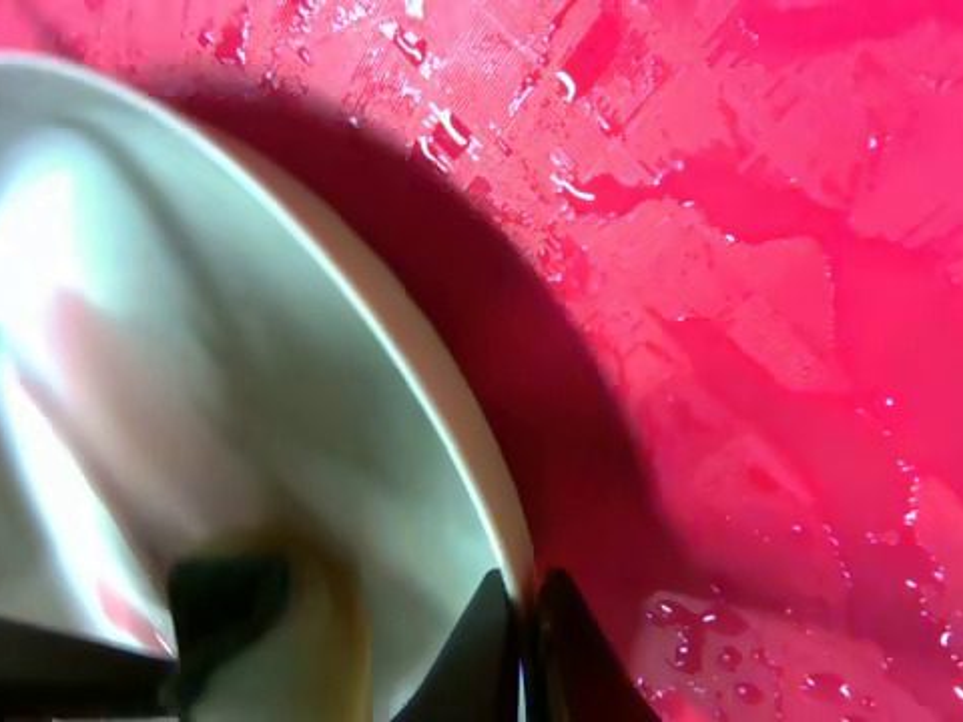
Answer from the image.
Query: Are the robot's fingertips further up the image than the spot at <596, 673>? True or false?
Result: true
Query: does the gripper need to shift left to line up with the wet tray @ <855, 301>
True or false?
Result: false
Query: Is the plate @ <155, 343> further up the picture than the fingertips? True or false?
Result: true
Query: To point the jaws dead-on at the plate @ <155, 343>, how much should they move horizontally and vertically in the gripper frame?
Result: left: 7.3 centimeters, then up: 2.1 centimeters
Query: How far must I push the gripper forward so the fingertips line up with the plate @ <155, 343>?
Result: about 4.4 centimeters
